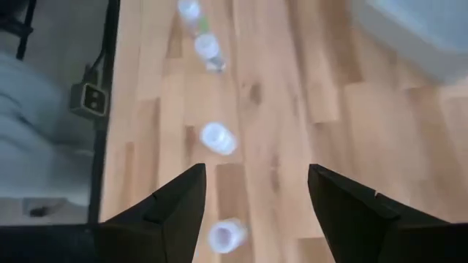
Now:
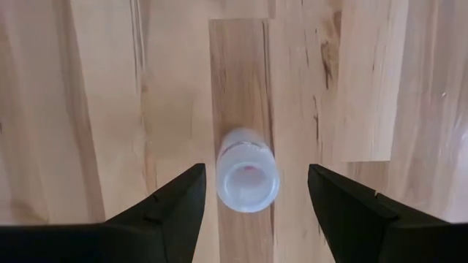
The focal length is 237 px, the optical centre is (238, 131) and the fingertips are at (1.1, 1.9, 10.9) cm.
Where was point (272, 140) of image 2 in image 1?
[249, 224]
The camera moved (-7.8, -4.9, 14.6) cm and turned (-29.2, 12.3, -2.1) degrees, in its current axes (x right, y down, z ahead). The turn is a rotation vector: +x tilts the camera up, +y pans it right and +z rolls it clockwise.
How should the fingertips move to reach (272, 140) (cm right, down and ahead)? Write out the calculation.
Same point in image 1: (249, 224)
Lens distortion: small
Without the rotation = (249, 224) rotated by (29.2, -12.3, 2.1) degrees = (196, 98)
Disparity in x = 196 - 272 = -76 px
Pixels from centre = 196 - 238 = -42 px
Depth = (focal length * move right - pixels from centre * move ahead) / disparity = (237 * (-7.8) - (-42) * 14.6) / (-76) = (-1848.6 - (-613.2)) / (-76) = -1235.4 / (-76) = 16.3 cm
Right of the camera = (x - centre x) * depth / focal length = (272 - 238) * 16.3 / 237 = 2.3 cm
Down from the camera = (y - centre y) * depth / focal length = (140 - 131) * 16.3 / 237 = 0.6 cm
From the fingertips = (right, down, depth) - fingertips = (2.3, 0.6, 16.3) - (1.1, 1.9, 10.9) = (1.2, -1.3, 5.4) cm
Between the fingers? no
